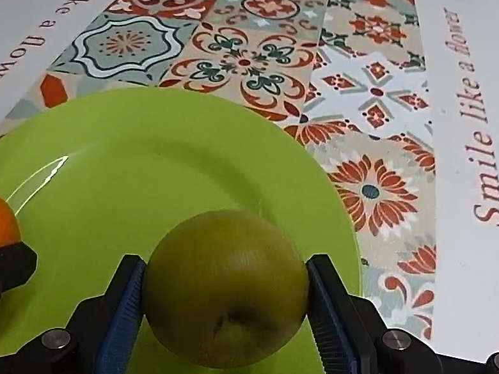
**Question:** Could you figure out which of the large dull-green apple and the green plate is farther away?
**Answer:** the green plate

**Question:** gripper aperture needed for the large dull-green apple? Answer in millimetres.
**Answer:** 47 millimeters

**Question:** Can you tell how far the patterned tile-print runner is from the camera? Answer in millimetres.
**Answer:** 338 millimeters

